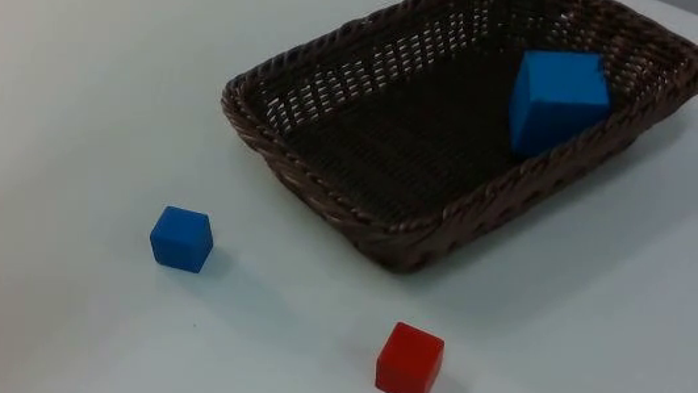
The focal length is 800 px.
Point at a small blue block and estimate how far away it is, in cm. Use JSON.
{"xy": [182, 238], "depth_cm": 49.4}
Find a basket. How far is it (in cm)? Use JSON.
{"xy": [377, 118], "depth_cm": 58.8}
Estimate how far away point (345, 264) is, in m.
0.515
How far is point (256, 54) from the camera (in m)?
0.672
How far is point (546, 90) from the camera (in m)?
0.521
